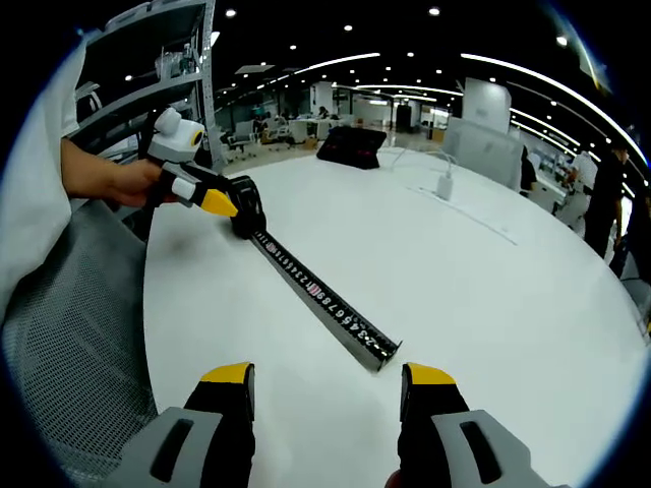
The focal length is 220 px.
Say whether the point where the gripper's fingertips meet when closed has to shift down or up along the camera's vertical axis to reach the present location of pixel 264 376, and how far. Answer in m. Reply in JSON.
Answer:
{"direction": "down", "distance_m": 0.030}

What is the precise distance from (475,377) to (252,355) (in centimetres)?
19.1

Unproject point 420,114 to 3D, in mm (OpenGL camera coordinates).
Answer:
(2385, 3719, -4258)

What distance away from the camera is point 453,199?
410 mm

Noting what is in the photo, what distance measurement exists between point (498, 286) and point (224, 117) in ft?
19.422

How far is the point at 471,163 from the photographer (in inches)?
31.72

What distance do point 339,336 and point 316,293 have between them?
0.164ft

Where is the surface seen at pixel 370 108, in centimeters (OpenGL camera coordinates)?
(112.6, 395.5, -457.9)

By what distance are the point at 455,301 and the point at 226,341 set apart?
22.8 cm

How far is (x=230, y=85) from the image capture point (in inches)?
144.54

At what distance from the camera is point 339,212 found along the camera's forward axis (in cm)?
35.6

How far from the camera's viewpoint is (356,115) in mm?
4739

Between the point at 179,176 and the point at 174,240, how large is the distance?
0.157m

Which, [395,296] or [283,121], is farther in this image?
[283,121]

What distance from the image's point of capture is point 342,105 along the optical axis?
15.378 feet

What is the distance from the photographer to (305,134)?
4.358 meters

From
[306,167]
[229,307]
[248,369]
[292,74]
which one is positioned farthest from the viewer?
[292,74]

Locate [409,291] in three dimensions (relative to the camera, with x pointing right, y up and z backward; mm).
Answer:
(84, -34, -211)

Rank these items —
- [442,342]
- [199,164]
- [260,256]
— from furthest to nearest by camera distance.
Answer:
[199,164] > [260,256] > [442,342]

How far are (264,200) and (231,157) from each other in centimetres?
446.1

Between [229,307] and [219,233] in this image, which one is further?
[219,233]

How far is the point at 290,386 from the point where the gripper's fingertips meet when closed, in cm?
4.9

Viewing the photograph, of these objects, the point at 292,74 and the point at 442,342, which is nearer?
the point at 442,342

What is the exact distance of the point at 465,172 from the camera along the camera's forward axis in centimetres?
63.3

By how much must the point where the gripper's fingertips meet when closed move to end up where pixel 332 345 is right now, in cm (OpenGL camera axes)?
(-0.1, -1.0, -4.4)

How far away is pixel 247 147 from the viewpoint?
13.934ft

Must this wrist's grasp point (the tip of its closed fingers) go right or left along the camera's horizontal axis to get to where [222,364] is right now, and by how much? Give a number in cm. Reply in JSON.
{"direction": "left", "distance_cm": 9.2}
